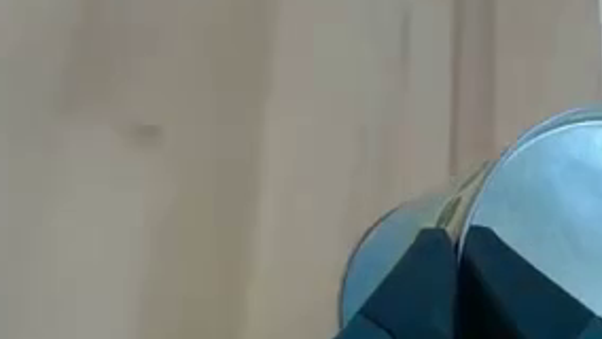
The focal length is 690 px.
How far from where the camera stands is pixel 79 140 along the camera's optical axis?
331mm

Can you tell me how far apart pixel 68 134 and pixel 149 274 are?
75 millimetres

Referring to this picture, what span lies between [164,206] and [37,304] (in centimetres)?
6.6

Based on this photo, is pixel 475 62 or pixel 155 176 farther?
pixel 475 62

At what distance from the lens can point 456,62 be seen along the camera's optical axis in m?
0.359

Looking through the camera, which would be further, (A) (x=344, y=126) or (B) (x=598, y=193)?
(A) (x=344, y=126)

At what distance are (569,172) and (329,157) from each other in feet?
0.718

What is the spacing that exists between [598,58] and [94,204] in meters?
0.275

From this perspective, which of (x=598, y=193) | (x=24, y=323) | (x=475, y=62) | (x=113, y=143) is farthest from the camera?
(x=475, y=62)

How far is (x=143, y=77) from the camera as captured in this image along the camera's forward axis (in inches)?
13.44

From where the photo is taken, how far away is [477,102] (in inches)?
13.92

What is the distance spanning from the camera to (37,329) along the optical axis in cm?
30.8

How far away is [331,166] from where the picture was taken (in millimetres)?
337

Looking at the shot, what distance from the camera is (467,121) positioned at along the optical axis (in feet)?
1.148

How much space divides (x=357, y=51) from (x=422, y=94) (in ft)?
0.134

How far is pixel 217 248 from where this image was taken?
323 mm

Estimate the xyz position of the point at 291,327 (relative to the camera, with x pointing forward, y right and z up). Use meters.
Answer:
(0.316, -0.003, -0.071)

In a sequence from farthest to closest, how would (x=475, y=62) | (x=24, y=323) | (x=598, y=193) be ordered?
(x=475, y=62) > (x=24, y=323) > (x=598, y=193)

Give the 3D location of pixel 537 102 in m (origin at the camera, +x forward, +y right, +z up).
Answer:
(0.357, 0.128, 0.036)

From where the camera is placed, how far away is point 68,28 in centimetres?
34.4

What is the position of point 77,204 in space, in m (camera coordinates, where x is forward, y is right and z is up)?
(0.323, -0.099, -0.015)

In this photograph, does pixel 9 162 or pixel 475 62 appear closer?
pixel 9 162

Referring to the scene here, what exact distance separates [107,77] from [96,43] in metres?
0.018
